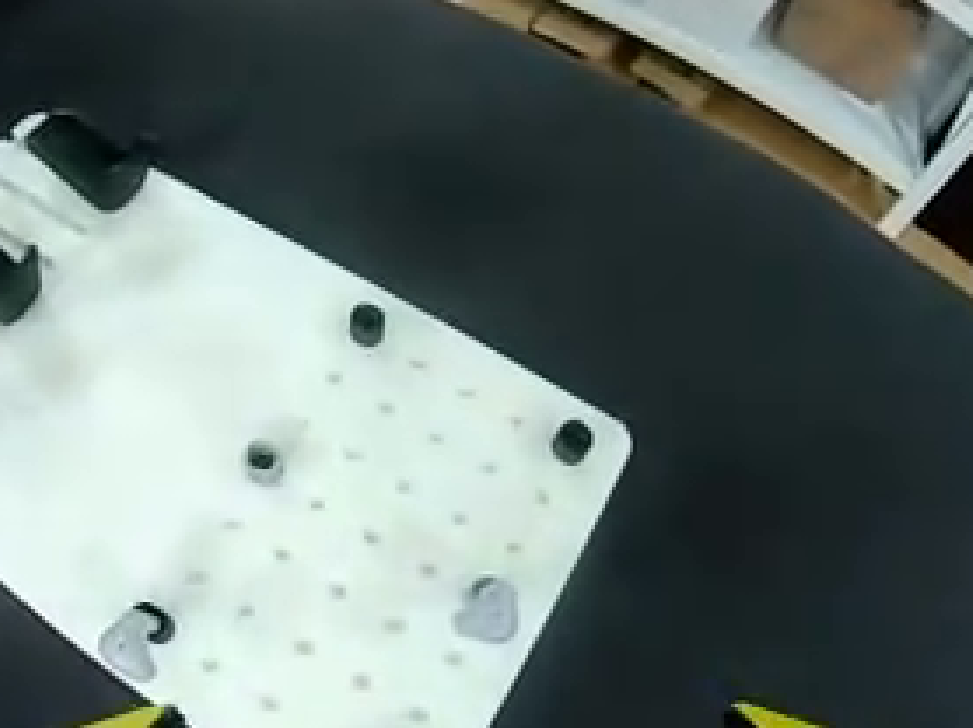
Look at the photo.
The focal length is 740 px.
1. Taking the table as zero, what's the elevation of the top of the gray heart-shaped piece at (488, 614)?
It reaches 2.6 cm.
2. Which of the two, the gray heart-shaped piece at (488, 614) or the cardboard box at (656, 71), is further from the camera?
The more distant is the cardboard box.
